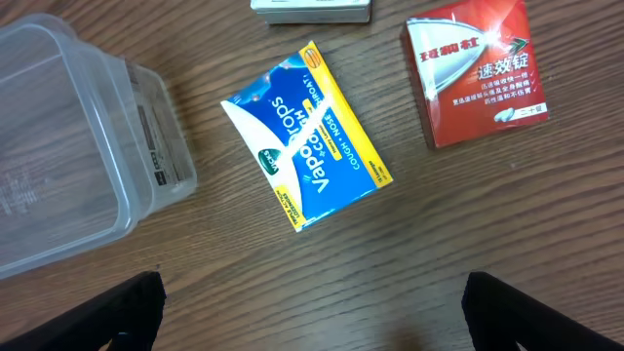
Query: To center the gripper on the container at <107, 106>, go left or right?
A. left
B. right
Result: A. left
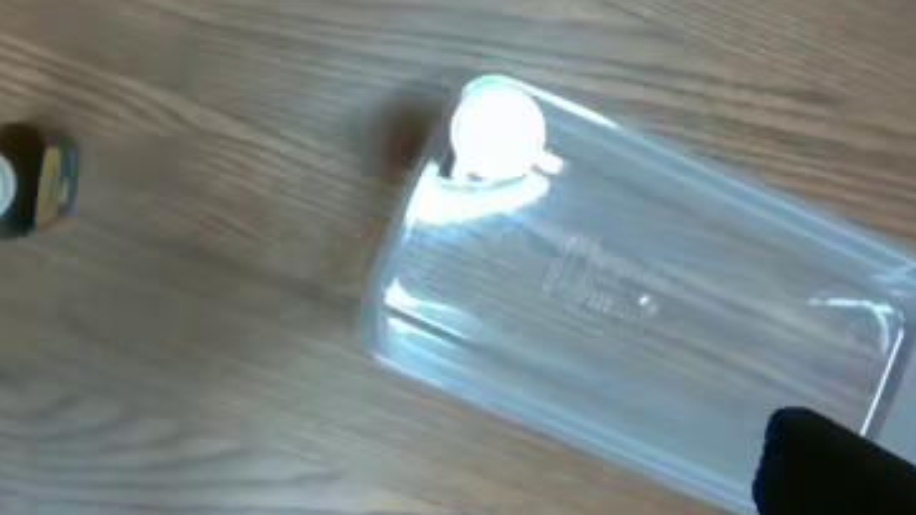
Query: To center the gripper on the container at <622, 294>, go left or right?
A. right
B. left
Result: A. right
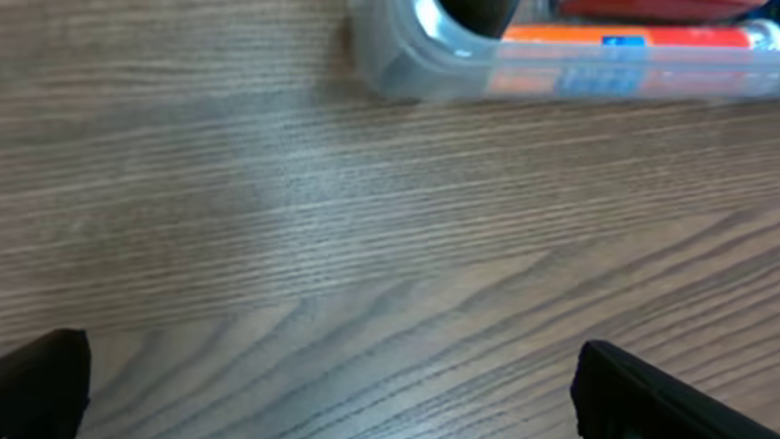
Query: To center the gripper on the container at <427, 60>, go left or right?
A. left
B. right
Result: B. right
